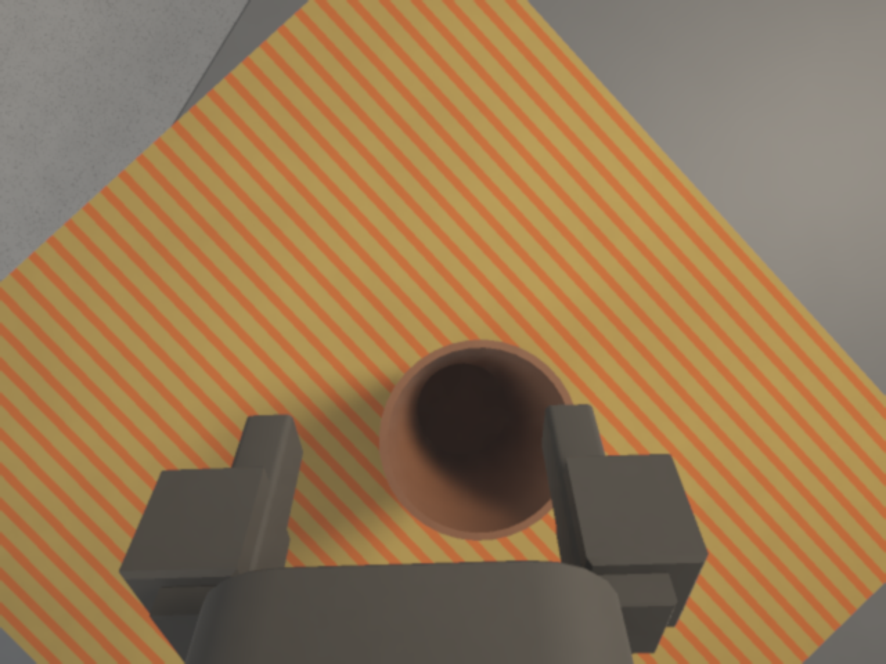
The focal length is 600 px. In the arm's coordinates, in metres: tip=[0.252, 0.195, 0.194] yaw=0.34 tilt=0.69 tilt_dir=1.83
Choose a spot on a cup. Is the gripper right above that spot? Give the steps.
Cup: pixel (471, 439)
Going straight down, the gripper lands at: (418, 382)
Error right in the image ≈ 0.027 m
Error up in the image ≈ -0.034 m
Image right, in the arm's axes = (cos(yaw), sin(yaw)) = (cos(0.34), sin(0.34)) = (0.943, 0.333)
Image up, in the arm's axes = (-sin(yaw), cos(yaw)) = (-0.333, 0.943)
Move = error right × image right + error up × image up = 0.027 × (0.943, 0.333) + (-0.034) × (-0.333, 0.943) = (0.037, -0.023) m
Goal = tip + move = (0.252, 0.195) + (0.037, -0.023) = (0.289, 0.172) m
Distance to move = √(0.037² + (-0.023)²) = 0.044 m
Lined up (within 0.02 m)? 0.044 ≥ 0.02, so no
